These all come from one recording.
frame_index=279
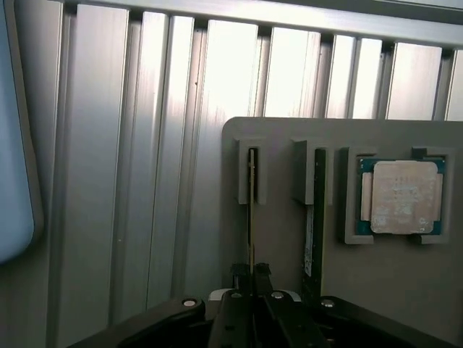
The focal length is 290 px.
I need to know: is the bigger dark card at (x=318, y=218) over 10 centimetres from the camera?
yes
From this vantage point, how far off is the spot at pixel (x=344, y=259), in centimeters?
18.0
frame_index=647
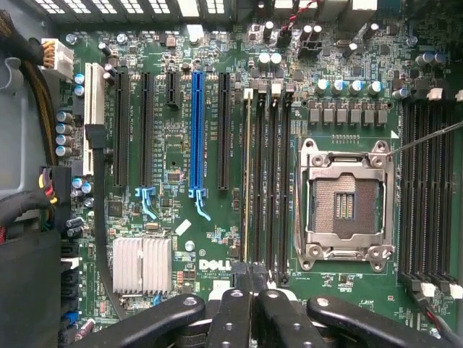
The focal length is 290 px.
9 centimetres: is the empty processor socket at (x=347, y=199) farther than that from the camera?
yes
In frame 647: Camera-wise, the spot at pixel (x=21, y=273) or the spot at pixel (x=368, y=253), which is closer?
spot at pixel (x=21, y=273)
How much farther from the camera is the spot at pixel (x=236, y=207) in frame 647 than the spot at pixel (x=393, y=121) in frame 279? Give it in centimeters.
4.9
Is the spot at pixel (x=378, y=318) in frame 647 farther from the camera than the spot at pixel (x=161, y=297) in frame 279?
no
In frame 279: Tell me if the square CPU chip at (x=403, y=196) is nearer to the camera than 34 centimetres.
yes
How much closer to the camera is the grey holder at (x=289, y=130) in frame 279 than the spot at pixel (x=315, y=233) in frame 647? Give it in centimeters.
4.5
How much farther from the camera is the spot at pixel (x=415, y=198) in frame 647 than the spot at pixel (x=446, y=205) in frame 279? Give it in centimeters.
5.3
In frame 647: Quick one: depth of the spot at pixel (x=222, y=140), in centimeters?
21.8
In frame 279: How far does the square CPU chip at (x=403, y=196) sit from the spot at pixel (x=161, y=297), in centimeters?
16.2
